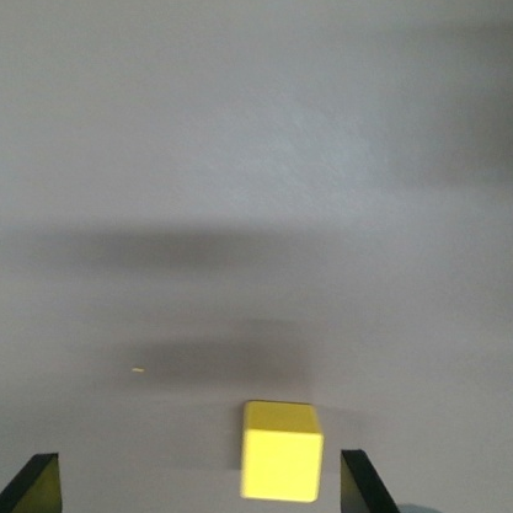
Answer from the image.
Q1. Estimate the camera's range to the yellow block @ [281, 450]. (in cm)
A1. 31.3 cm

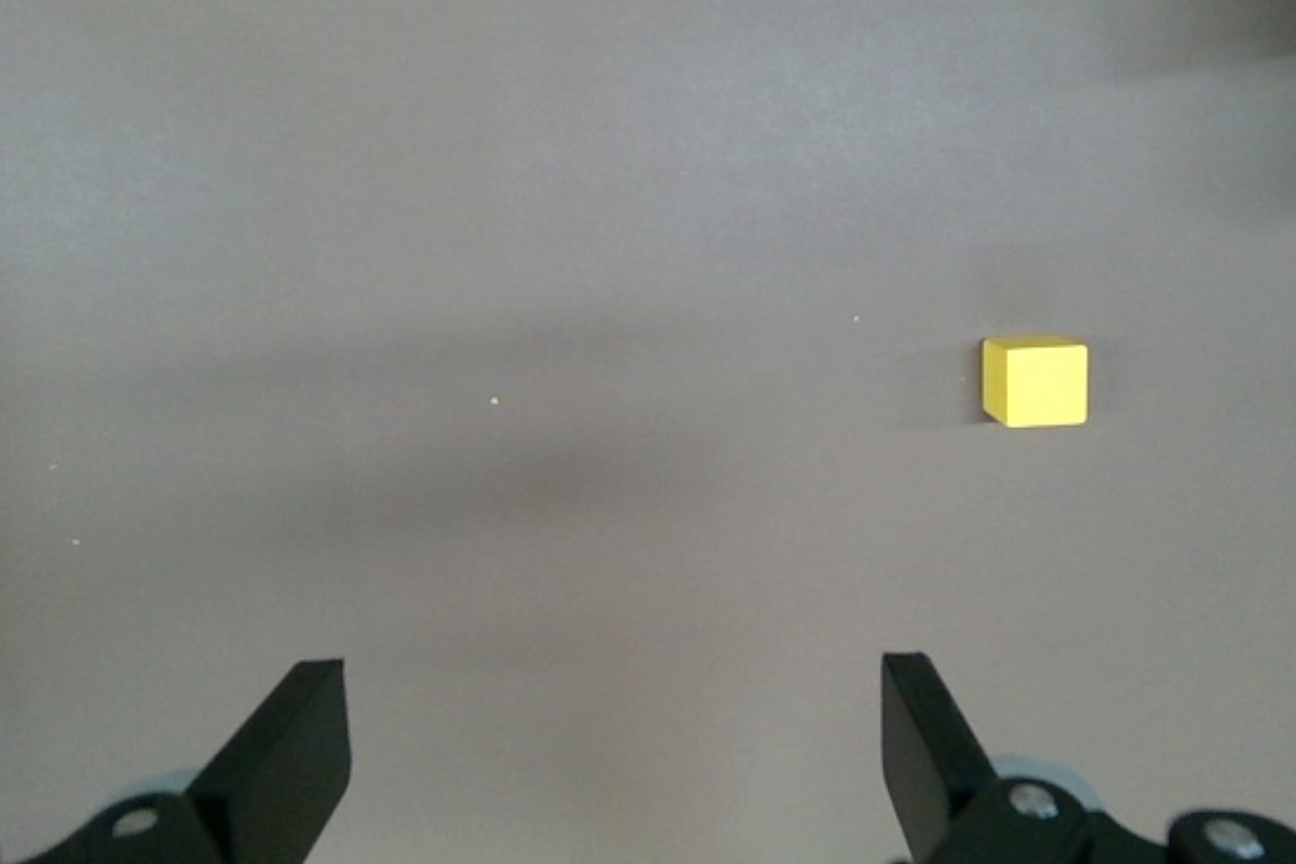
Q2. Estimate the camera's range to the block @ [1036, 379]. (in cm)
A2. 55.5 cm

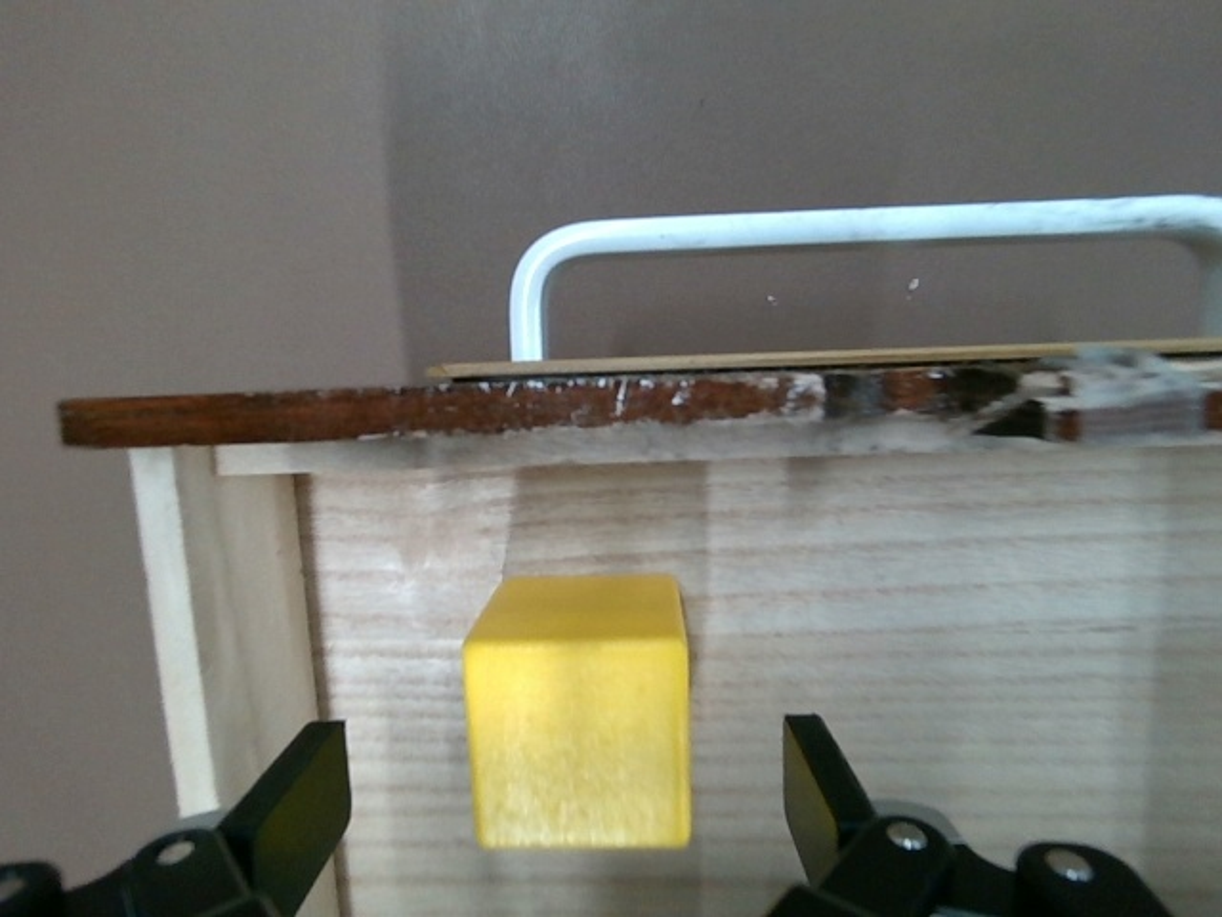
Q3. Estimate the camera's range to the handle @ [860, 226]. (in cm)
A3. 15.7 cm

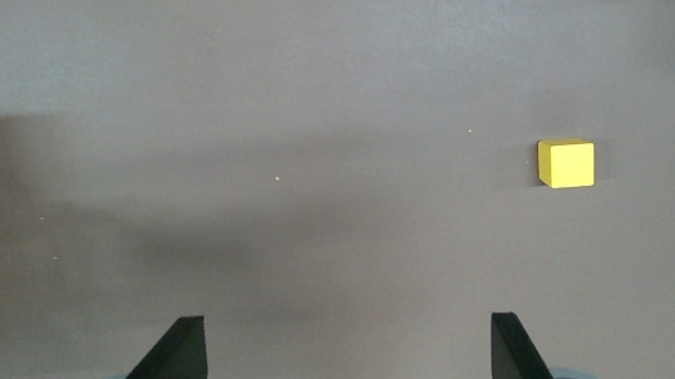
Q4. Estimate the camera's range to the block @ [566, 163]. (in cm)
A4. 55.3 cm

